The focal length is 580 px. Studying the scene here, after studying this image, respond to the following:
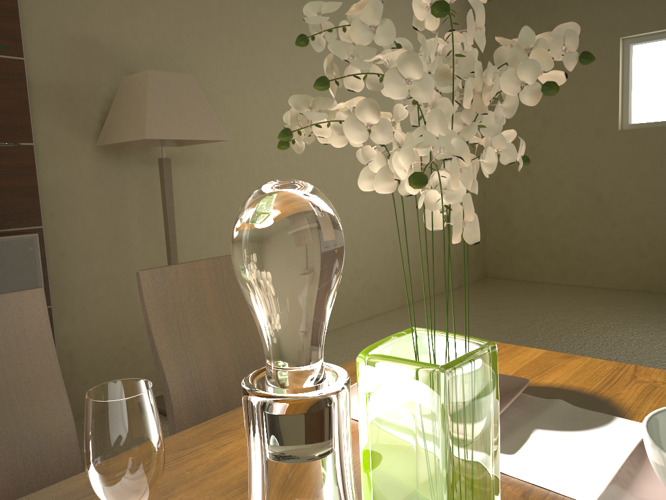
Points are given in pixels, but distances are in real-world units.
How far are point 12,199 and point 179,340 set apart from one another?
5.93 feet

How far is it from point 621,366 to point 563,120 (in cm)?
509

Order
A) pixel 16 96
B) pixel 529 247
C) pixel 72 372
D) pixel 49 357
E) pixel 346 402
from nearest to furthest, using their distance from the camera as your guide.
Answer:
pixel 346 402 → pixel 49 357 → pixel 16 96 → pixel 72 372 → pixel 529 247

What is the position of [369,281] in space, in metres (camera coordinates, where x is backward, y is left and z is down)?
(-4.94, -0.31, 0.27)

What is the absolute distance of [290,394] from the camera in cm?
25

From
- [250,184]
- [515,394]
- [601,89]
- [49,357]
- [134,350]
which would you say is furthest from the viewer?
[601,89]

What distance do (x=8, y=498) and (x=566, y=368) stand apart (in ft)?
3.80

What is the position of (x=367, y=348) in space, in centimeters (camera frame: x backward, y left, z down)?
(-61, -4, 11)

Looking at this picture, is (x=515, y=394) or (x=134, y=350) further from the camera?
(x=134, y=350)

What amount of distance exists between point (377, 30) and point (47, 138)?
111 inches

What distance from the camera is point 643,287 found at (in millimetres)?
5480

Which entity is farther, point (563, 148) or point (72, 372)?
point (563, 148)

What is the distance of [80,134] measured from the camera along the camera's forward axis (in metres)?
3.03

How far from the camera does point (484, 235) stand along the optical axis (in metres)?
6.46

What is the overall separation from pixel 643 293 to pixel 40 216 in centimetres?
511

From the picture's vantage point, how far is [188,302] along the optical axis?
1501 mm

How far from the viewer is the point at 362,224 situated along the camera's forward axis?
483 cm

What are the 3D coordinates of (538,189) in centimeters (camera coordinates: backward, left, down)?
(-604, -215, -64)

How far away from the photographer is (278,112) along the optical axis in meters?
4.06

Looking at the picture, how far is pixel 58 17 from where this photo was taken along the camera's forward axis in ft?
9.58

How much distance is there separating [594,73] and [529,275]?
213 centimetres

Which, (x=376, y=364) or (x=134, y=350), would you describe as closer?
(x=376, y=364)

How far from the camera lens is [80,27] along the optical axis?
301 cm
